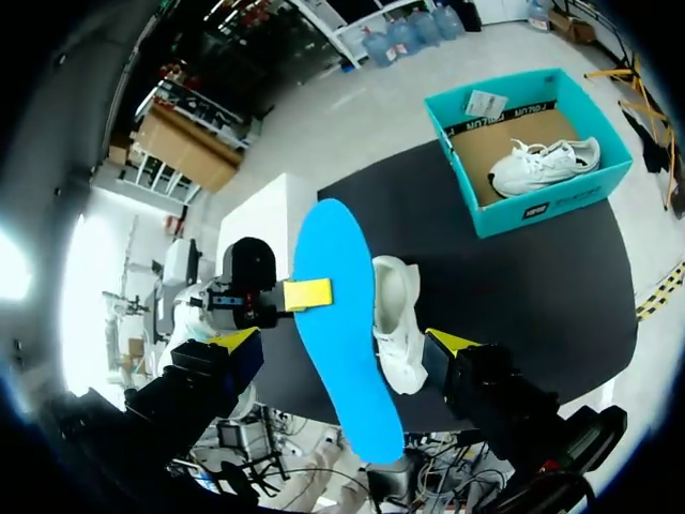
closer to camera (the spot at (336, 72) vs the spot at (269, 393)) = the spot at (269, 393)
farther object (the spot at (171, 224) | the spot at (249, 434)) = the spot at (171, 224)
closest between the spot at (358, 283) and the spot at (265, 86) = the spot at (358, 283)
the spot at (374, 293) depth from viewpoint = 0.17m
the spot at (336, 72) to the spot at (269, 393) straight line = 3.25m
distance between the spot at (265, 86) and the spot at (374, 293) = 4.85m
